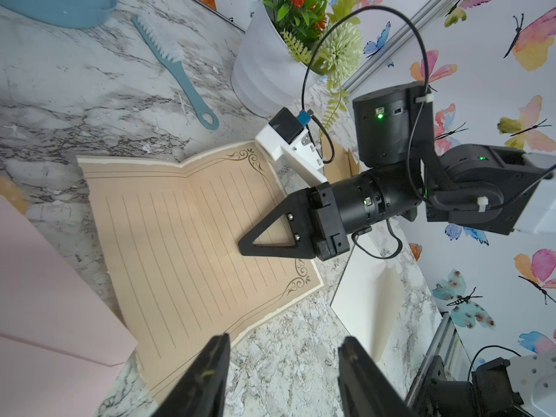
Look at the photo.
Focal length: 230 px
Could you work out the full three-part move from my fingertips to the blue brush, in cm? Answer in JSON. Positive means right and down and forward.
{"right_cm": -15.0, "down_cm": -12.9, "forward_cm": 29.8}

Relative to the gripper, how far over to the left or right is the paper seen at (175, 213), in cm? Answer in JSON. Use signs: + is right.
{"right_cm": -10.7}

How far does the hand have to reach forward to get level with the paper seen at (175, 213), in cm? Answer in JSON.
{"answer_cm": 14.7}

